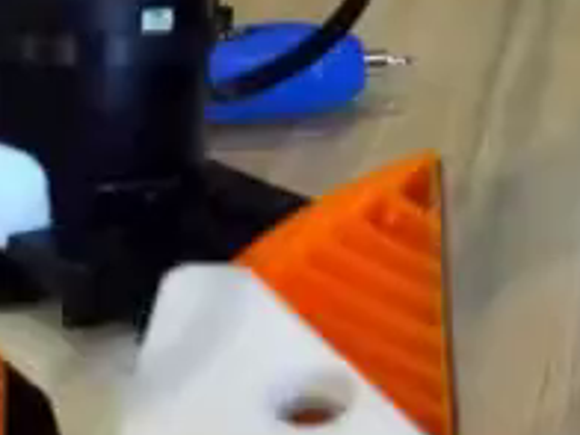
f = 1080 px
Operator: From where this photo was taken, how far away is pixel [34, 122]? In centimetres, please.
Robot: 23.2 centimetres
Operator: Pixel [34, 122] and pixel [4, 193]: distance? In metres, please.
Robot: 0.017 metres
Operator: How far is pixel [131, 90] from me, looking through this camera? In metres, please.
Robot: 0.232 metres
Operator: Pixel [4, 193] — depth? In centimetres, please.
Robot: 22.5 centimetres
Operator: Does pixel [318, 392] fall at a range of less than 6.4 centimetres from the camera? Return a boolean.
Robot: False
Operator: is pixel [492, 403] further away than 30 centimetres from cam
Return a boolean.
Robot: True
